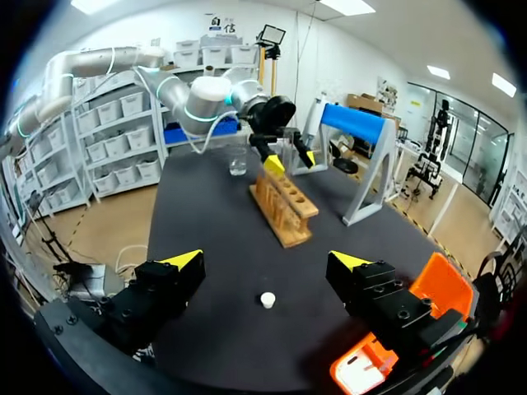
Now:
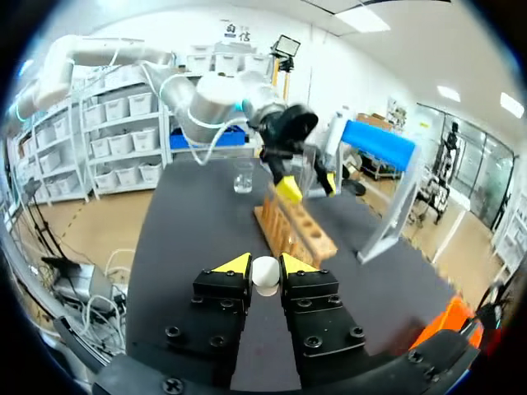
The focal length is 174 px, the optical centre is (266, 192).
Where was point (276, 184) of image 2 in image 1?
[263, 163]
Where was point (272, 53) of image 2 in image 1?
[257, 43]
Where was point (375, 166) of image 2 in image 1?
[367, 145]
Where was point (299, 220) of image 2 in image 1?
[286, 190]
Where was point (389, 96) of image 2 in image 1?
[378, 76]
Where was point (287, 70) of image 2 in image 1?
[274, 57]
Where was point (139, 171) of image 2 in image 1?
[137, 169]
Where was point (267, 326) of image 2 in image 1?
[266, 280]
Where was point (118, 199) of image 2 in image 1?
[119, 199]
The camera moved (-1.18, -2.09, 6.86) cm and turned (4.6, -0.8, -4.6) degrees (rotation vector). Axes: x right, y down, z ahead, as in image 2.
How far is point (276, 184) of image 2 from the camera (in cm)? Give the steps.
Match in image 1: (263, 163)
Lens distortion: small
Without the rotation = (263, 163) rotated by (-4.6, 0.8, 4.6) degrees = (267, 177)
Parallax in x = 267 - 276 = -9 px, too small to triangulate
Depth by eye ≈ 26.9 cm
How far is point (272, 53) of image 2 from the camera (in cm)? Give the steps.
Match in image 1: (257, 43)
Lens distortion: too large to triangulate
Depth by eye ≈ 140.0 cm
